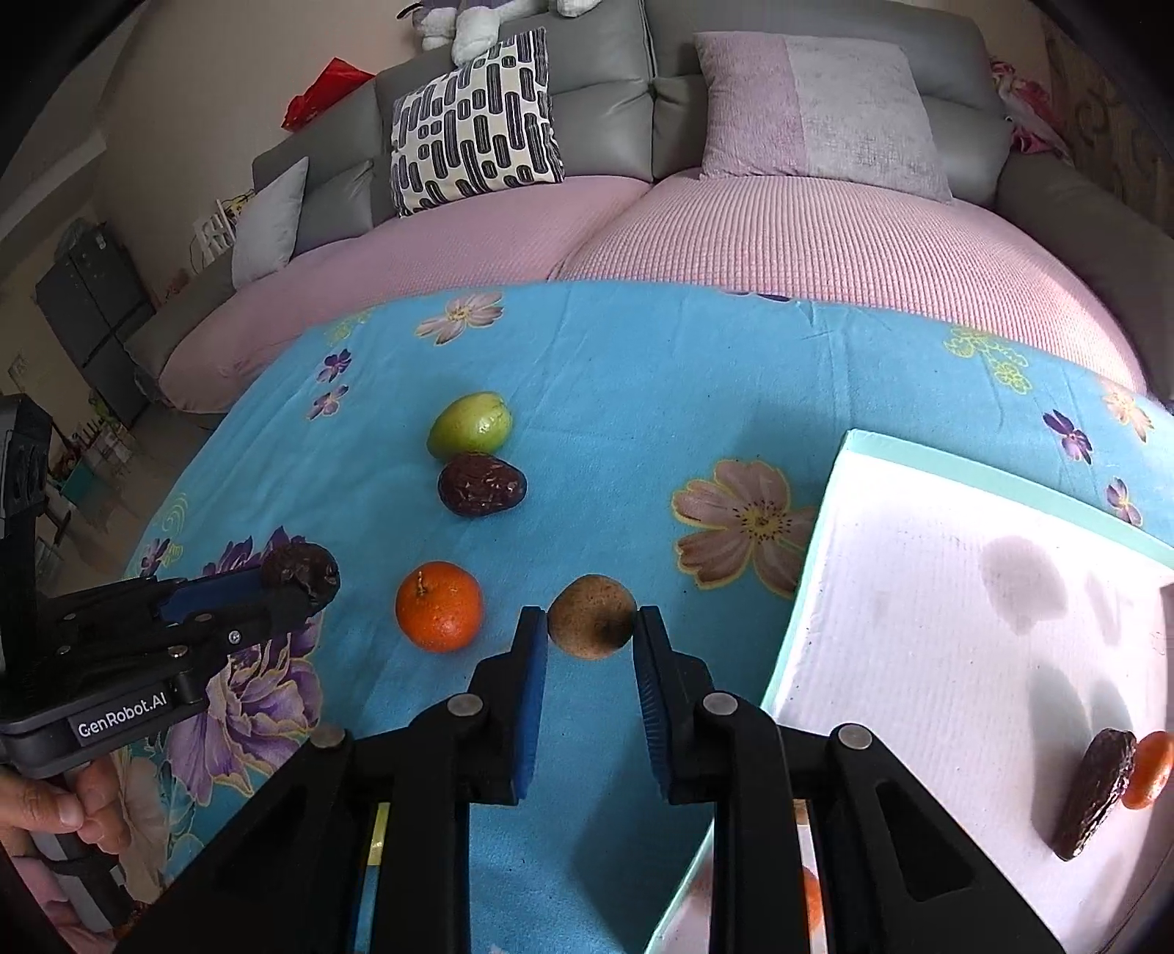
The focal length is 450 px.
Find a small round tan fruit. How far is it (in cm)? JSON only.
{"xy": [593, 617], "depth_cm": 12.0}
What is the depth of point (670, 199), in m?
0.489
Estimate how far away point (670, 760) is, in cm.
7.0
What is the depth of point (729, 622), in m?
0.166
